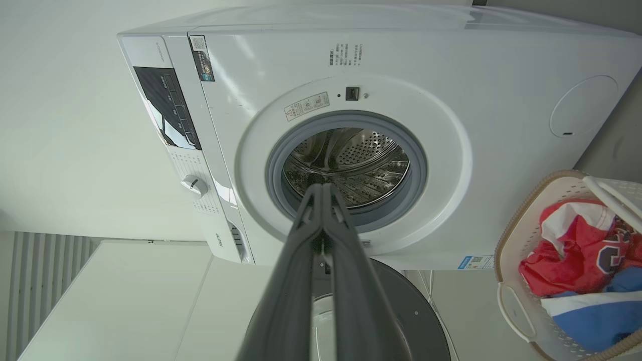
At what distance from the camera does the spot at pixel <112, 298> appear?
It's about 1231 mm away.
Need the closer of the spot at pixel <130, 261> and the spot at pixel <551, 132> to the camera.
That would be the spot at pixel <551, 132>.
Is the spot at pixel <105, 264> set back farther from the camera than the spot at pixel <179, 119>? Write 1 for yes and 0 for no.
1
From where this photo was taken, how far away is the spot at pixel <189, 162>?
It's roughly 516 mm from the lens.
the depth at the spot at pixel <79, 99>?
1001 mm from the camera.
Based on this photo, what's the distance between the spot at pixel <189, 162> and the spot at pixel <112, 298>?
They're about 1253 mm apart.
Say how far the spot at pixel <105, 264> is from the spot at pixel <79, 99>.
It comes to 950 mm.
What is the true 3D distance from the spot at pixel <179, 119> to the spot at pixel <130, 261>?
Roughly 1402 mm.
